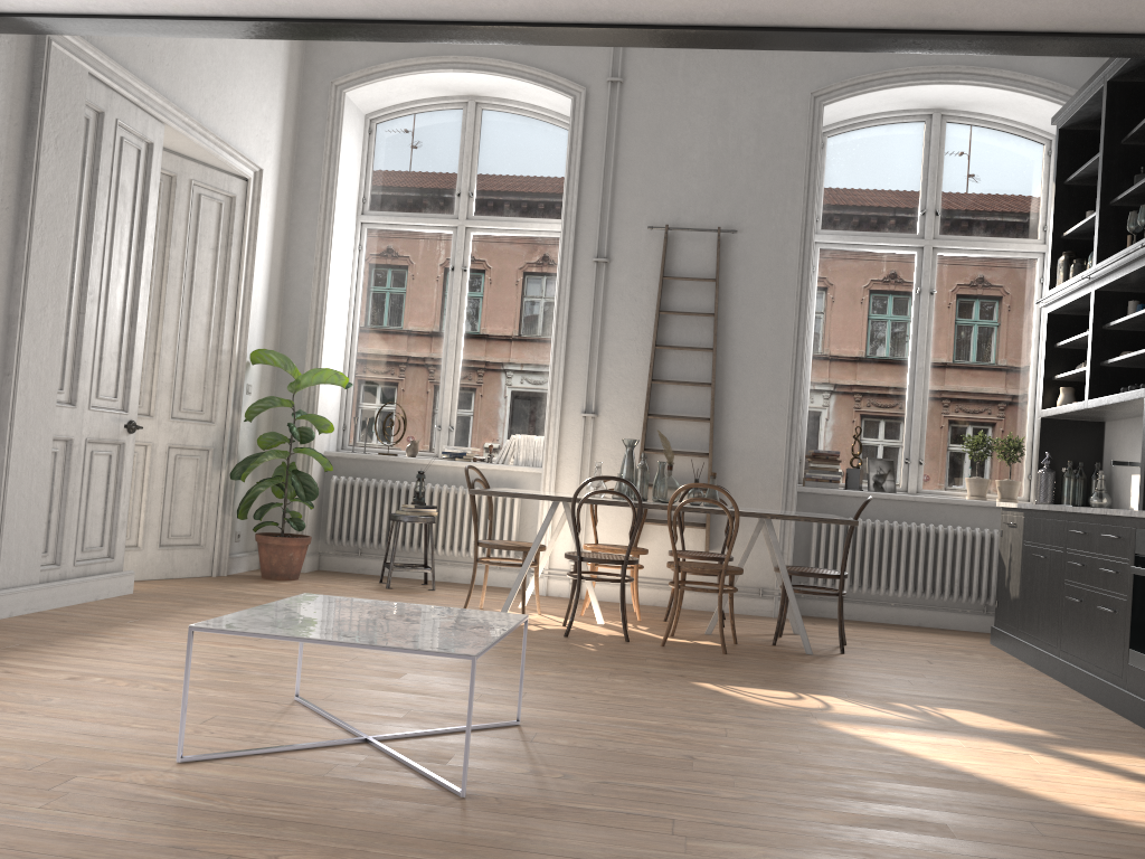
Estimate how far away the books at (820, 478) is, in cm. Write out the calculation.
Endpoints: (804, 478), (841, 479)
Physical size ≈ 27.3 cm
Size in the image = sqrt((841 - 804)^2 + (479 - 478)^2) = 37 px
Focal length ≈ 990 px
Depth = focal length * physical size / size in the image = 990 * 27.3 / 37 = 730.5 cm
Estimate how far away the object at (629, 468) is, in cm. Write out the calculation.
Endpoints: (628, 437), (624, 492)
Physical size ≈ 35.4 cm
Size in the image = sqrt((628 - 624)^2 + (492 - 437)^2) = 55 px
Depth = focal length * physical size / size in the image = 990 * 35.4 / 55 = 637.2 cm
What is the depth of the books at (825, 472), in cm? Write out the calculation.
Endpoints: (805, 473), (841, 473)
Physical size ≈ 27.5 cm
Size in the image = 841 - 805 = 36 px
Depth = focal length * physical size / size in the image = 990 * 27.5 / 36 = 756.2 cm
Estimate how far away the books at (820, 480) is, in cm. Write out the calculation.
Endpoints: (803, 480), (841, 482)
Physical size ≈ 28.1 cm
Size in the image = sqrt((841 - 803)^2 + (482 - 480)^2) = 38 px
Depth = focal length * physical size / size in the image = 990 * 28.1 / 38 = 732.1 cm
